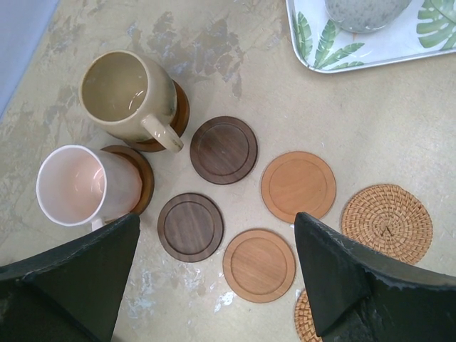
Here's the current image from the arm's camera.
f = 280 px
Prompt: Please say if the leaf-patterned tray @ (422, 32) is on the left or right of the tool.
Response: I'd say right.

Prompt: I want to know the distance between the gripper fingertips and the tan cup @ (127, 92). I need it in cm.
Response: Distance is 27 cm.

Prompt: Approach-axis distance from fingertips to the leaf-patterned tray, please. I need it in cm.
Response: Estimated 26 cm.

Prompt: Should the end effector go left or right so it's aligned with the grey speckled cup @ (357, 16)?
Response: Easy: right.

